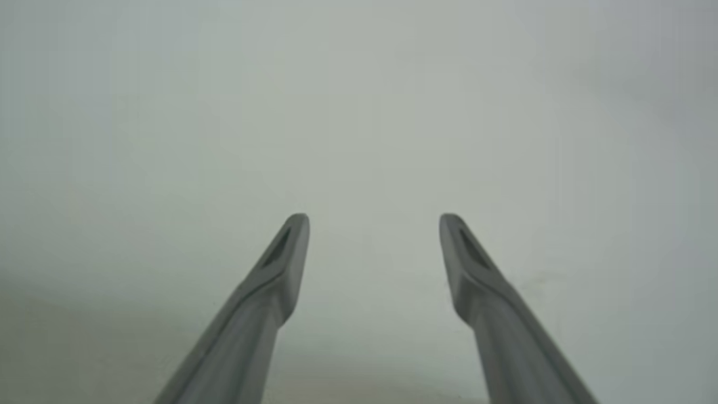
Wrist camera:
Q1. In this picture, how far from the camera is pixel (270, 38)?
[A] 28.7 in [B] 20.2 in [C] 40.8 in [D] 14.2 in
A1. [B]

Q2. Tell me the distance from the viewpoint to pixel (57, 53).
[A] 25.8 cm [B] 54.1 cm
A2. [B]

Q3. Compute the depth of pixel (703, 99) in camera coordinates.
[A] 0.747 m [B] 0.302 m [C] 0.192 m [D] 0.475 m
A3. [D]

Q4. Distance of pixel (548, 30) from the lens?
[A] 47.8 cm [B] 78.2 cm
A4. [A]

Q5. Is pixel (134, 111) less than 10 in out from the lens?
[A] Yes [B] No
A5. [B]

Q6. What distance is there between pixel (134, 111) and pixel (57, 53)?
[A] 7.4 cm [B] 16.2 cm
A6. [B]

